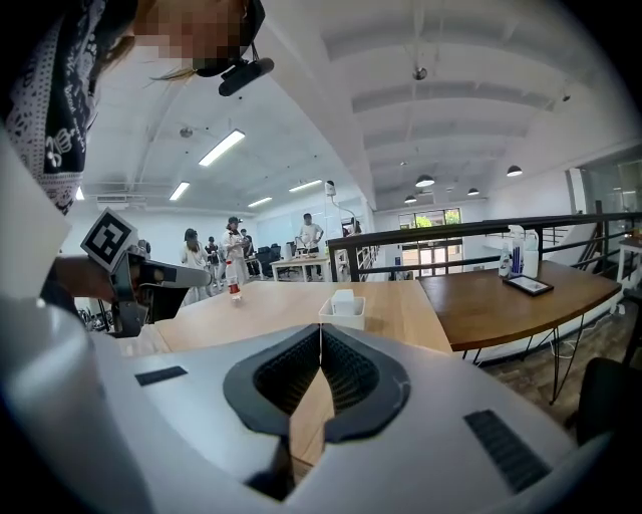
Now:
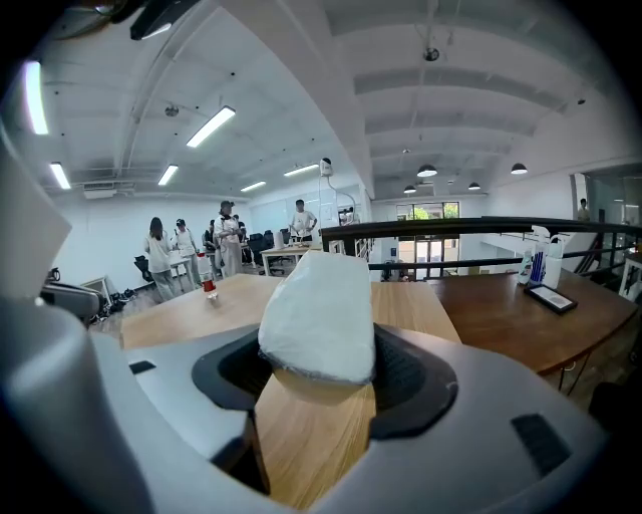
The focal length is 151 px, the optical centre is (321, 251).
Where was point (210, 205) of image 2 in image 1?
[218, 219]
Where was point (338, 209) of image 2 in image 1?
[342, 221]
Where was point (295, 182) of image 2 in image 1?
[300, 196]
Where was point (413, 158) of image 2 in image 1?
[412, 168]
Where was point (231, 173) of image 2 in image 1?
[238, 189]
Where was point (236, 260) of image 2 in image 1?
[243, 273]
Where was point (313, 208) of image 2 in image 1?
[319, 220]
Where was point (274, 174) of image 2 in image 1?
[279, 190]
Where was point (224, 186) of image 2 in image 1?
[232, 202]
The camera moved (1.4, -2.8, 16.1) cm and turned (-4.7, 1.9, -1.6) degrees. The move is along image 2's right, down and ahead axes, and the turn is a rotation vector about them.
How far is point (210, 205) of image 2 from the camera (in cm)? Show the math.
In image 1: (218, 219)
Lens distortion: too large to triangulate
Estimated depth ≈ 489.1 cm
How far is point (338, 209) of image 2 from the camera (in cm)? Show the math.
In image 1: (342, 221)
Lens distortion: small
Without the rotation = (342, 221) rotated by (4.7, -1.9, 1.6) degrees = (338, 209)
Shift in x = 338 - 338 = 0 px, too small to triangulate
Estimated depth ≈ 517.1 cm
